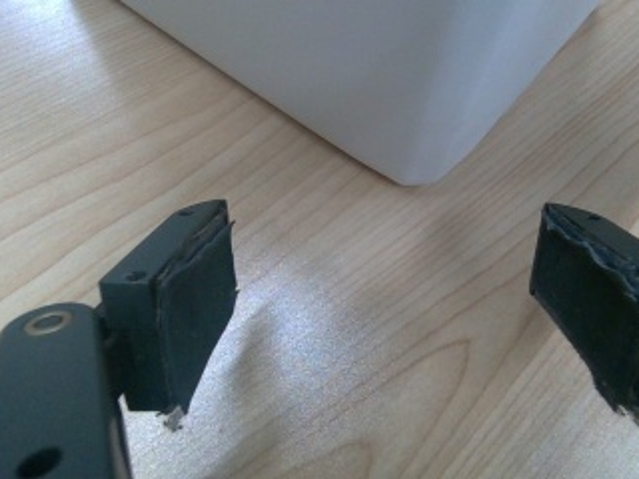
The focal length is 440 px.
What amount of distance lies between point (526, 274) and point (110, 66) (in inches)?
6.82

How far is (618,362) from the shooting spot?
73mm

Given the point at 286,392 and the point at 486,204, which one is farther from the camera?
the point at 486,204

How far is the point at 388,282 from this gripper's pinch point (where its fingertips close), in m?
0.033

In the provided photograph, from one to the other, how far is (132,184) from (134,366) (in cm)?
9.0

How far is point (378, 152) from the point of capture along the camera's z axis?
5.50 inches

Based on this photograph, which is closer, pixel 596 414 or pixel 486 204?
pixel 596 414

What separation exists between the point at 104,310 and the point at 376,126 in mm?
89

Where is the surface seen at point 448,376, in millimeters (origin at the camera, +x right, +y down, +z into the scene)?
(37, 39, 121)

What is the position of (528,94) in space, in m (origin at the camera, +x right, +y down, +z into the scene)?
(0.085, -0.059, 0.169)

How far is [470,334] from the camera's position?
4.95 inches

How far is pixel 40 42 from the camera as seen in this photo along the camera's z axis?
0.183 meters

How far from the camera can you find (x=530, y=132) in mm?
160

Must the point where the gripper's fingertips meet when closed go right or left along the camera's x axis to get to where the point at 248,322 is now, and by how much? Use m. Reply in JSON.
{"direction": "left", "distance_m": 0.034}

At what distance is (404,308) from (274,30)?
93mm

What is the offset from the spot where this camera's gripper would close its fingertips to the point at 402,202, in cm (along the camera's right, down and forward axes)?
(1.5, -0.8, 4.0)

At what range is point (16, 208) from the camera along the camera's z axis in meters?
0.148

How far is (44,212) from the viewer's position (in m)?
0.147

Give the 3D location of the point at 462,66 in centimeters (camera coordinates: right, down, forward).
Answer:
(3.4, -4.2, 10.2)

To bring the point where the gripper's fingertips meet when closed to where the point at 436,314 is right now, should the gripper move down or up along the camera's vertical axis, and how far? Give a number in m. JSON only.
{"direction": "down", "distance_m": 0.027}

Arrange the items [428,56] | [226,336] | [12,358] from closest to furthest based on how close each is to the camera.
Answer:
[12,358], [428,56], [226,336]

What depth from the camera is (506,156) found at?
0.155 m

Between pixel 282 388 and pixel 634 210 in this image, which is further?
pixel 634 210

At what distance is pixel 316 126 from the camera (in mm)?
153

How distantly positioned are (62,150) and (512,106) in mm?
167

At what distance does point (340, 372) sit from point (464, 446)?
1.51 inches

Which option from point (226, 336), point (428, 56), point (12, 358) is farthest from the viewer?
point (226, 336)
